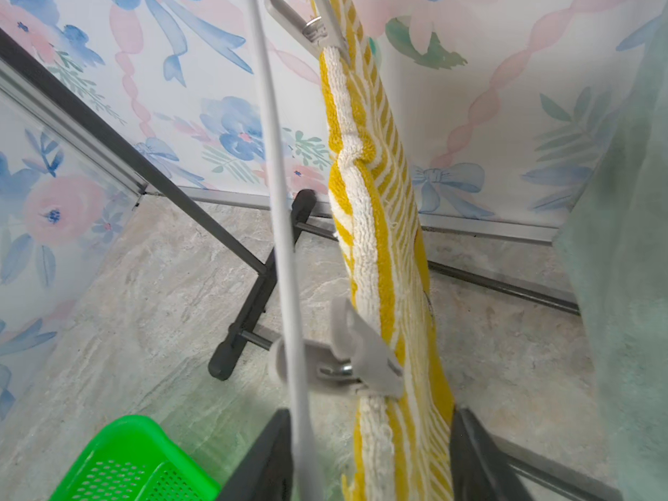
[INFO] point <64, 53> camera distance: 57.1cm
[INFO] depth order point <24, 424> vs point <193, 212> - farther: Point <24, 424>
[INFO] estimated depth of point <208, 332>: 62.9cm
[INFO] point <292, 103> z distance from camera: 49.7cm
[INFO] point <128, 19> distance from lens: 46.9cm
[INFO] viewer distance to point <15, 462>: 65.0cm
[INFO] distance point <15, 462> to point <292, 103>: 66.6cm
